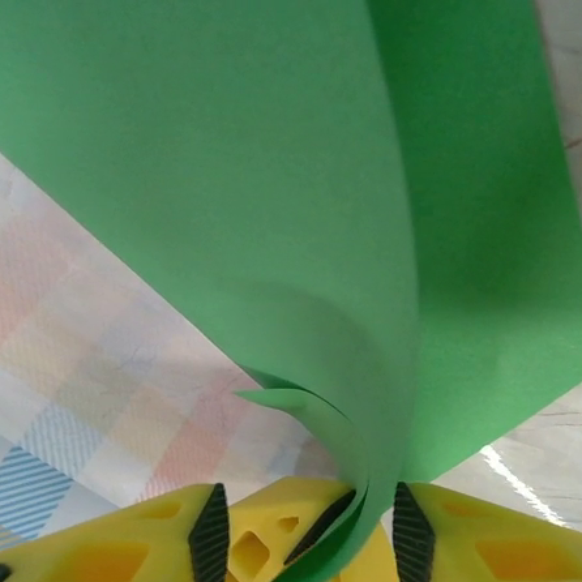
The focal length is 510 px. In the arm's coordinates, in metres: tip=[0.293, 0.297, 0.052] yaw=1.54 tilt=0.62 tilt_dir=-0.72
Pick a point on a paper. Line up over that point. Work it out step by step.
Paper: pixel (283, 196)
Spot straight below the gripper: (379, 344)
Offset right in the picture: about -0.023 m
Offset up in the picture: about 0.034 m
Picture right, in the arm's axes = (cos(yaw), sin(yaw)) = (cos(1.54), sin(1.54)) = (0.031, 1.000)
Picture up, in the arm's axes = (-sin(yaw), cos(yaw)) = (-1.000, 0.031)
Move = offset right * picture right + offset up * picture up = -0.023 * (0.031, 1.000) + 0.034 * (-1.000, 0.031) = (-0.035, -0.022) m
Goal = tip + move = (0.293, 0.297) + (-0.035, -0.022) = (0.258, 0.275) m
Length of the move = sqrt((-0.035)^2 + (-0.022)^2) = 0.041 m
Lined up before the move (within 0.02 m)? 0.041 >= 0.02, so no
